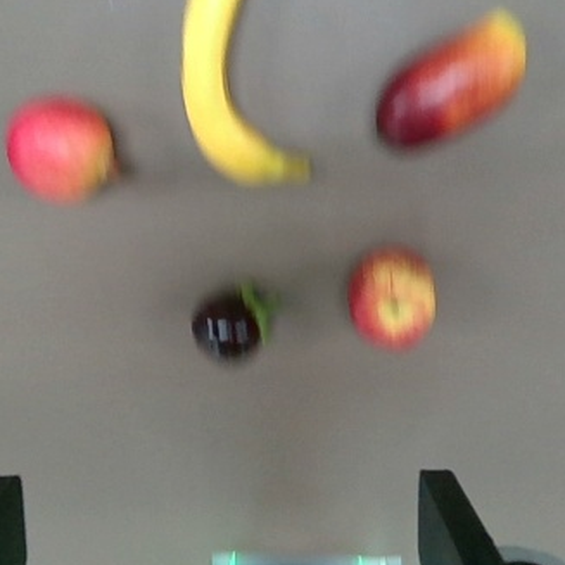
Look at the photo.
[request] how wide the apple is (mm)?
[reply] 67
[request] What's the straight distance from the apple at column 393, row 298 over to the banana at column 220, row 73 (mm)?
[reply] 213
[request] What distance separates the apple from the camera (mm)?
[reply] 509
